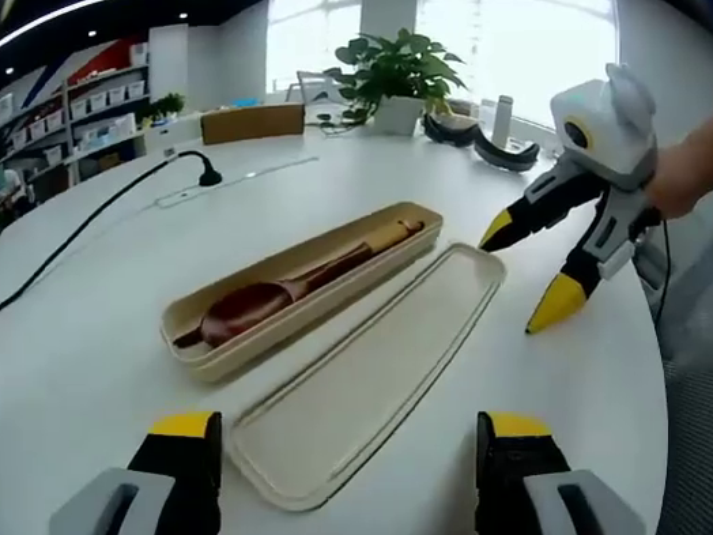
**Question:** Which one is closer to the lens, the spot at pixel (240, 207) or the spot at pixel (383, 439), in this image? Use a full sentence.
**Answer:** Of the spot at pixel (240, 207) and the spot at pixel (383, 439), the lower depth value goes to the spot at pixel (383, 439).

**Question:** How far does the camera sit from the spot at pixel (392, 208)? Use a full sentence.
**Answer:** The spot at pixel (392, 208) appears at a camera distance of 264 mm.

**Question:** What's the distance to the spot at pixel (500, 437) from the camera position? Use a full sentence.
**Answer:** From where the picture was taken, the spot at pixel (500, 437) is about 77 mm away.

